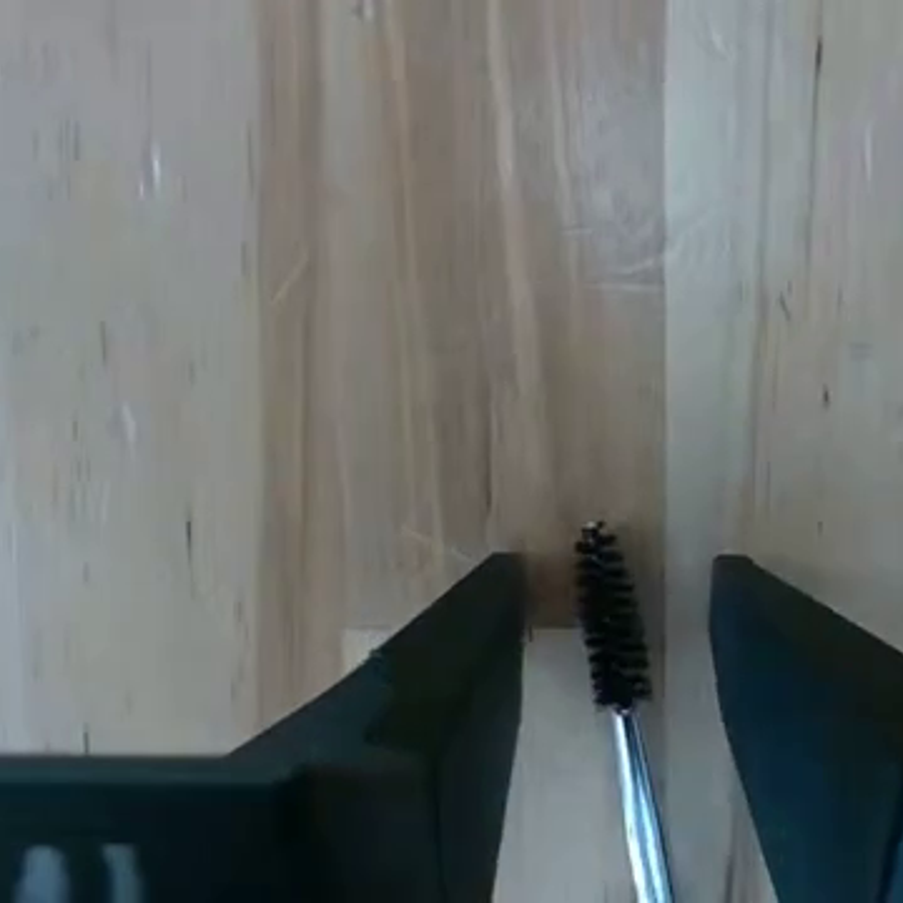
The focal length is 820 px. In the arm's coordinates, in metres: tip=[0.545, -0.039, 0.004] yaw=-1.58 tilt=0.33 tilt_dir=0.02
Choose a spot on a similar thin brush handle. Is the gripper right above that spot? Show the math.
Similar thin brush handle: pixel (643, 829)
Where the gripper would land: (632, 600)
Gap right in the picture ≈ 0.000 m
Gap up in the picture ≈ -0.025 m
Picture right, in the arm's axes = (cos(yaw), sin(yaw)) = (cos(-1.58), sin(-1.58)) = (-0.009, -1.000)
Picture up, in the arm's axes = (-sin(yaw), cos(yaw)) = (1.000, -0.009)
Move = gap right × picture right + gap up × picture up = 0.000 × (-0.009, -1.000) + (-0.025) × (1.000, -0.009) = (-0.025, 0.000) m
Goal = tip + move = (0.545, -0.039) + (-0.025, 0.000) = (0.520, -0.039) m
Distance to move = √((-0.025)² + 0.000²) = 0.025 m
Lined up (within 0.02 m)? 0.025 ≥ 0.02, so no
